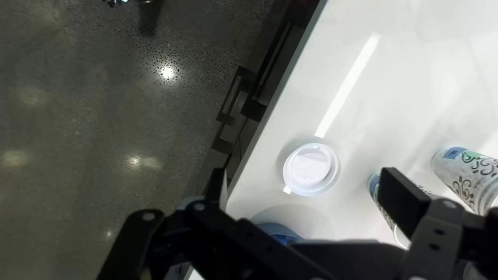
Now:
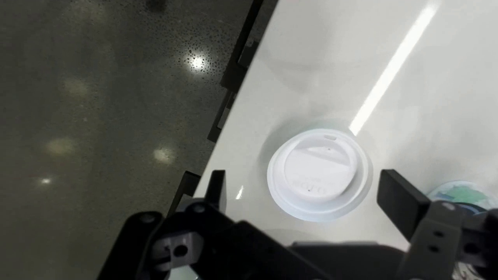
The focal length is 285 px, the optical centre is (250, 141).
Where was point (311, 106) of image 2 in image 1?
[306, 131]
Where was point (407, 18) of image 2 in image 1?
[354, 86]
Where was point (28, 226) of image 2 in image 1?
[14, 239]
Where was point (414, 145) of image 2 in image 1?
[361, 150]
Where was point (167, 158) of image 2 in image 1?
[156, 165]
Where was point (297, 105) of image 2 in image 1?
[299, 130]
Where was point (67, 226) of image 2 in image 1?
[55, 236]
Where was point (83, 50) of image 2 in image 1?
[76, 69]
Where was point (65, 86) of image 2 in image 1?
[57, 102]
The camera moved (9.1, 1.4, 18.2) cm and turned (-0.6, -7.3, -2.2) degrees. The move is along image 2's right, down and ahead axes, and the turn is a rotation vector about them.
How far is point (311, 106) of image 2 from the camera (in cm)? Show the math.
Same point in image 1: (306, 131)
Lens distortion: small
Corrected for the turn = (306, 131) rotated by (0.6, 7.3, 2.2) degrees = (345, 131)
Shift in x = 345 - 311 = 34 px
Pixels from centre = 345 - 250 = 95 px
Depth = (focal length * move right - pixels from centre * move ahead) / shift = (285 * 9.1 - 95 * 18.2) / 34 = (2593.5 - 1729) / 34 = 864.5 / 34 = 25.4 cm
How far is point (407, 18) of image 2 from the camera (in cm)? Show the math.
Same point in image 1: (354, 86)
Lens distortion: small
Corrected for the turn = (354, 86) rotated by (0.6, 7.3, 2.2) degrees = (400, 85)
Shift in y = 85 - 18 = 67 px
Pixels from centre = 85 - 141 = -56 px
Depth = (focal length * move down - pixels from centre * move ahead) / shift = (285 * 1.4 - (-56) * 18.2) / 67 = (399 - (-1019.2)) / 67 = 1418.2 / 67 = 21.2 cm
